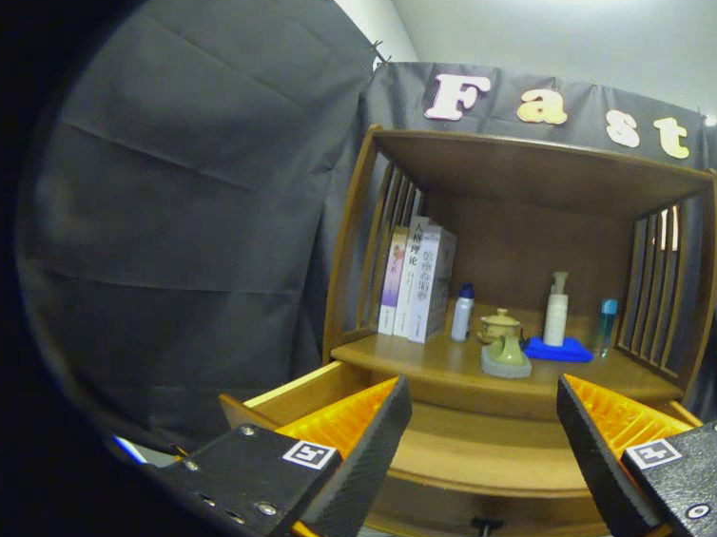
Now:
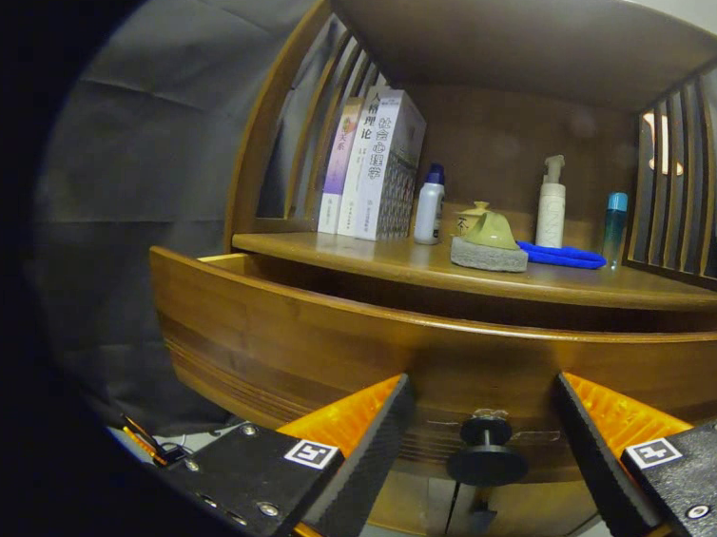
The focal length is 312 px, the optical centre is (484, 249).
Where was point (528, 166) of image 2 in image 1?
[540, 274]
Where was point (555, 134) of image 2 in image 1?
[565, 243]
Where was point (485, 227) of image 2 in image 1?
[504, 351]
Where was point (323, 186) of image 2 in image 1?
[381, 300]
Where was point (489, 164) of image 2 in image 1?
[508, 272]
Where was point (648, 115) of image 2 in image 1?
[642, 224]
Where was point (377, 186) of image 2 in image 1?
[425, 306]
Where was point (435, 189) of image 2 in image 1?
[466, 303]
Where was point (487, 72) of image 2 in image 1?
[506, 194]
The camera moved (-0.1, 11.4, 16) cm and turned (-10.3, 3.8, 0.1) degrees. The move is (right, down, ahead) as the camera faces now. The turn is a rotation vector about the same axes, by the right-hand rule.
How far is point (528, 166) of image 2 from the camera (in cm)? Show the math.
Same point in image 1: (540, 274)
Lens distortion: too large to triangulate
Depth by eye ≈ 56.8 cm
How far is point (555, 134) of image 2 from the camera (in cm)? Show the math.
Same point in image 1: (565, 243)
Lens distortion: too large to triangulate
Depth by eye ≈ 56.1 cm
